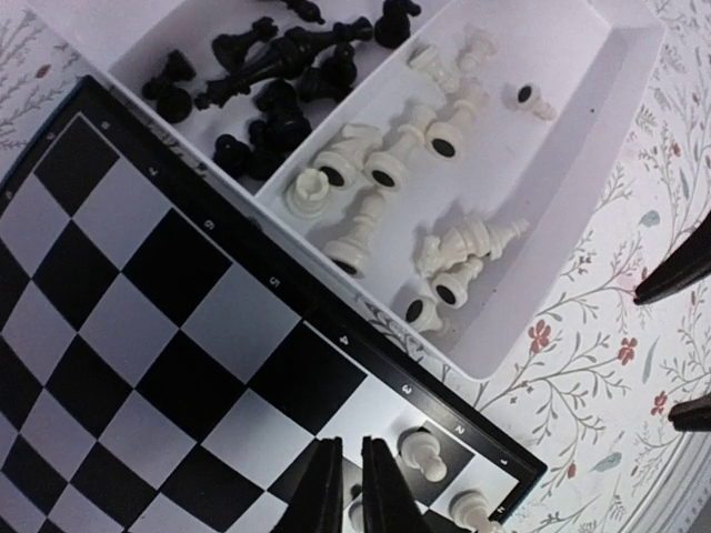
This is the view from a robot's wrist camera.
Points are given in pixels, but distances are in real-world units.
- range the spot at pixel [293, 486] to the spot at pixel [187, 358]: 7 cm
- range the spot at pixel [542, 84] to the spot at pixel [649, 344]: 17 cm
- range the spot at pixel [380, 391] to the spot at pixel [554, 472]: 13 cm
- range to the spot at pixel [612, 201]: 18 cm
- shallower of the spot at pixel [554, 472] and the spot at pixel [187, 358]: The spot at pixel [187, 358]
- measured depth of the spot at pixel [380, 391]: 14 cm
